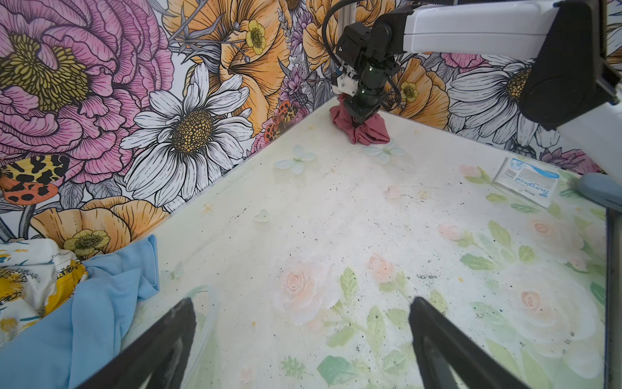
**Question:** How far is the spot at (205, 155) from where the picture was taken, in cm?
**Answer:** 54.4 centimeters.

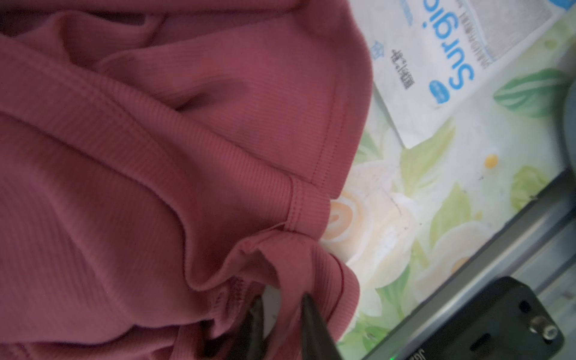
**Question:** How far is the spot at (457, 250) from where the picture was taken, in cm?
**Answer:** 12.9 centimeters.

